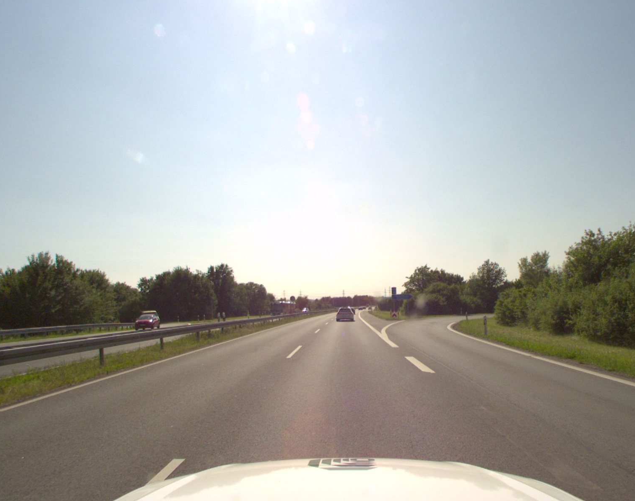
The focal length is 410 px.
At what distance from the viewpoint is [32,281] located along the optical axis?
114 feet

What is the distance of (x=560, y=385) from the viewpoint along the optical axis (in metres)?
7.32

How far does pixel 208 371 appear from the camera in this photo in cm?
978

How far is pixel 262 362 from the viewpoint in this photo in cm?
1120

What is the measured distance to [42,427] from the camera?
5.26 meters

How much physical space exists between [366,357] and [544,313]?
773 inches

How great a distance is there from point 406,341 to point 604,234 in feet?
57.4

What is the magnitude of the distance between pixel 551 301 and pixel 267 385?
74.0 feet

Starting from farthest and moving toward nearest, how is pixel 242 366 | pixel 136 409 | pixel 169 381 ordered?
pixel 242 366 > pixel 169 381 > pixel 136 409

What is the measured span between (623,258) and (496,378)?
2061 centimetres

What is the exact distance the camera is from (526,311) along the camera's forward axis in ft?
97.3

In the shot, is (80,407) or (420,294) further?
(420,294)

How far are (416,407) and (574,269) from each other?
79.1 feet

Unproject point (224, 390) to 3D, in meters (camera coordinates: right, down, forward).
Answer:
(-1.73, 2.59, 7.41)

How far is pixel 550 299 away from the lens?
1058 inches

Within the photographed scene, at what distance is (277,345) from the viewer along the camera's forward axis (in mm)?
16639

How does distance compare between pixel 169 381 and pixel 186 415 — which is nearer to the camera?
pixel 186 415

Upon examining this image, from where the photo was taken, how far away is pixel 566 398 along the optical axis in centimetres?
627

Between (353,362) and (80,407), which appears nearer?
(80,407)

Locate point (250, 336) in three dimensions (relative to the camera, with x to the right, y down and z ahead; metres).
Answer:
(-3.61, 4.67, 21.94)

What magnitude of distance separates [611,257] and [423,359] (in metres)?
19.2

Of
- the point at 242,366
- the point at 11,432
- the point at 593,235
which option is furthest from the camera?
the point at 593,235

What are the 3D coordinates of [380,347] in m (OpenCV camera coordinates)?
(2.36, 3.59, 14.81)
